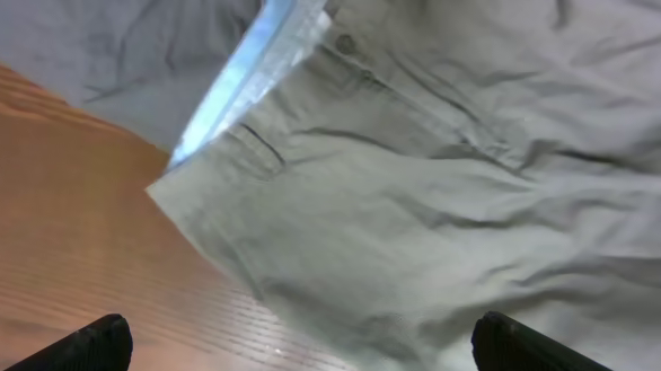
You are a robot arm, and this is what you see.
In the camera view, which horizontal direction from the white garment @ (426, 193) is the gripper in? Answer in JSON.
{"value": "left"}
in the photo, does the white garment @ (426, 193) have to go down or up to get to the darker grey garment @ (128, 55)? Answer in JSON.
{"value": "up"}
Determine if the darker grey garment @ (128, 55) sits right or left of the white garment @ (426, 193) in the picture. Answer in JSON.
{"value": "left"}
